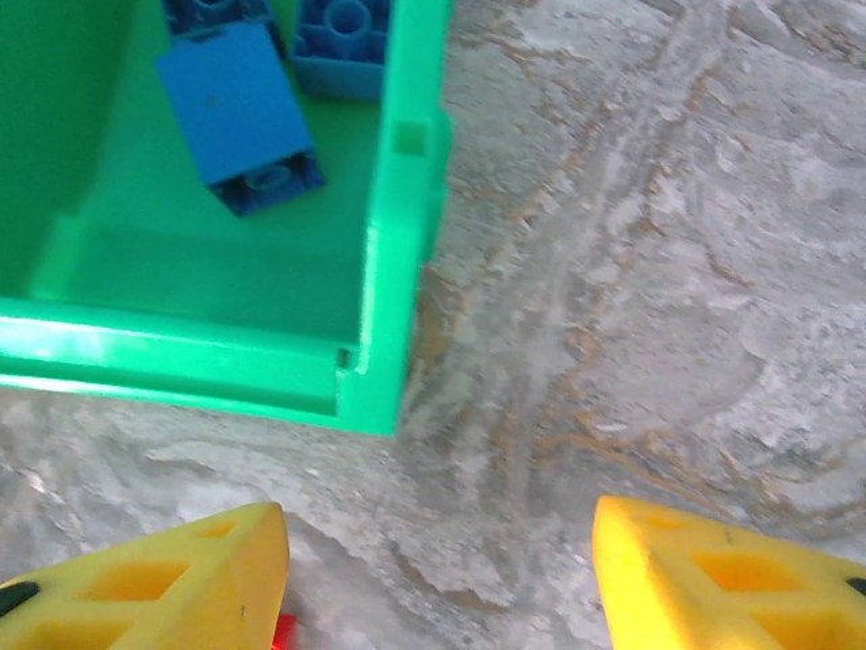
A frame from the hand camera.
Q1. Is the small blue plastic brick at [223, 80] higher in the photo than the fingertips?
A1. yes

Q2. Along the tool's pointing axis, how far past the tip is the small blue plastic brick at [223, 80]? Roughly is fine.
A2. 0.09 m

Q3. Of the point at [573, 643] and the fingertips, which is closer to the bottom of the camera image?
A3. the point at [573, 643]

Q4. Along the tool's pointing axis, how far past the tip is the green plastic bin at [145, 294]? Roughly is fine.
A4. 0.09 m

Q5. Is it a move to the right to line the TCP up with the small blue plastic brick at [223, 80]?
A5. no

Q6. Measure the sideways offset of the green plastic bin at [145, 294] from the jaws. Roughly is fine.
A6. left by 0.09 m

